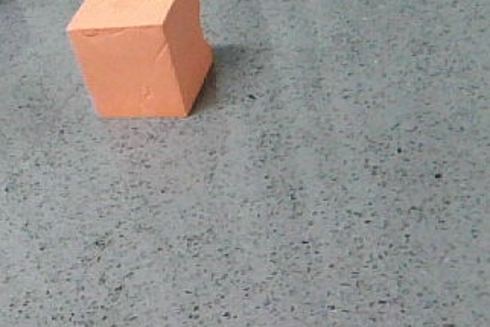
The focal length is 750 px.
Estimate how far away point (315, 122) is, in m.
0.411
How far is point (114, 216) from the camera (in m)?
0.394
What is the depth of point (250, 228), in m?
0.364
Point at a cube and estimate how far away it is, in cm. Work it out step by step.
Position in the image: (143, 52)
Edges: (75, 51), (204, 41)
Span in pixels = √((204 - 75)² + (51 - 41)²) = 129 px
Real span ≈ 7.9 cm
Depth = focal length × real span / span in pixels = 750 × 7.9 / 129 = 45.9 cm
